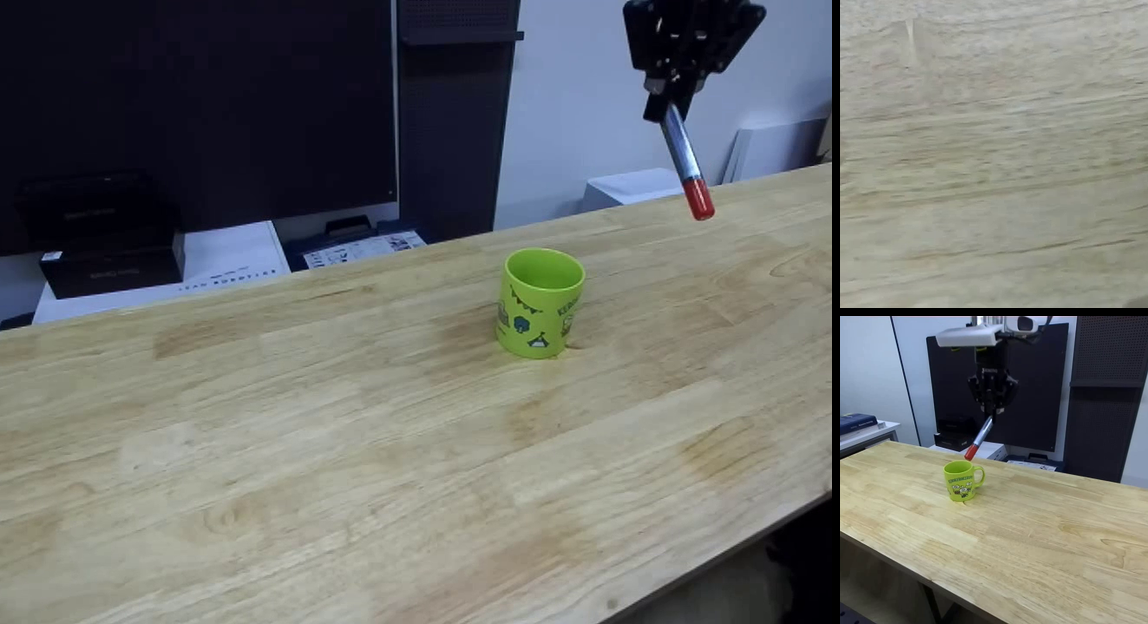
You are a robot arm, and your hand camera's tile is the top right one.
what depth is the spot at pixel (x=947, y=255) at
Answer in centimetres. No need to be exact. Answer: approx. 42 cm
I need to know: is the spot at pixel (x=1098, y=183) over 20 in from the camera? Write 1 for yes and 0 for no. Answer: 0
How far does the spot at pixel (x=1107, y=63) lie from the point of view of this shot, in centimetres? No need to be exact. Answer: approx. 38 cm
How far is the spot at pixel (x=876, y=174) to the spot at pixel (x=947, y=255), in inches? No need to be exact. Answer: approx. 3 in
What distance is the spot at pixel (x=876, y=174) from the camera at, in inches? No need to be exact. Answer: approx. 16 in
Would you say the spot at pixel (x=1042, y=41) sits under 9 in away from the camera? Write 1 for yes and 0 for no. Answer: 0
